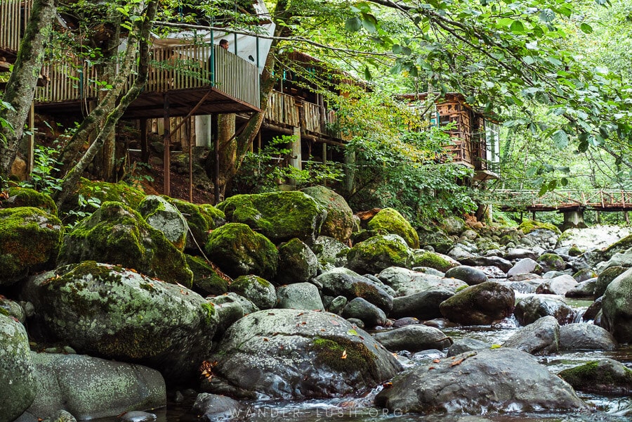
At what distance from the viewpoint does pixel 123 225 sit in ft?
17.4

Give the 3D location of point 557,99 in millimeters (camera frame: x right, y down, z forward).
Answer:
(1508, -694, 3430)

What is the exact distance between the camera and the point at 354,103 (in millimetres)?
17609

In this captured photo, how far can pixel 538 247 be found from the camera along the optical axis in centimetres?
2164

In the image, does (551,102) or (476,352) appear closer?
(551,102)

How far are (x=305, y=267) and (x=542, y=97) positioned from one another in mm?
5816

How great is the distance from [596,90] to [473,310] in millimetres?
5223

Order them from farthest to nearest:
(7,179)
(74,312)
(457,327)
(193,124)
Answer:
1. (193,124)
2. (457,327)
3. (7,179)
4. (74,312)

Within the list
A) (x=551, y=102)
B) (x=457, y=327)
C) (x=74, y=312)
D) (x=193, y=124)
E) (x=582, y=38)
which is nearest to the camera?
(x=551, y=102)

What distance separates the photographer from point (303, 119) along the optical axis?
1878 cm

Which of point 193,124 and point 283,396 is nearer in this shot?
point 283,396

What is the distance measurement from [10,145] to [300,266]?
437cm

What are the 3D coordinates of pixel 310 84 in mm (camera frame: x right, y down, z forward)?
(-226, -4763, 20797)

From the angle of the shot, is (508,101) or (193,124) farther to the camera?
(193,124)

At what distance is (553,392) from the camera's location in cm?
414

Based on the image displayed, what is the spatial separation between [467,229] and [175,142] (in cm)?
1341

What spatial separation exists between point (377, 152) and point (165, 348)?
1490 cm

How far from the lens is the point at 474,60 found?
4148mm

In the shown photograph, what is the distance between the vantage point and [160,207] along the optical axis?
7.11m

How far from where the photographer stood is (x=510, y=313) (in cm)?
823

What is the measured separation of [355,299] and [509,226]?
2319 cm

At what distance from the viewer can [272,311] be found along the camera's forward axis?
5508 mm

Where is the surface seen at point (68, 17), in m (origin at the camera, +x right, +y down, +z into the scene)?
(-6.36, -4.95, 14.13)
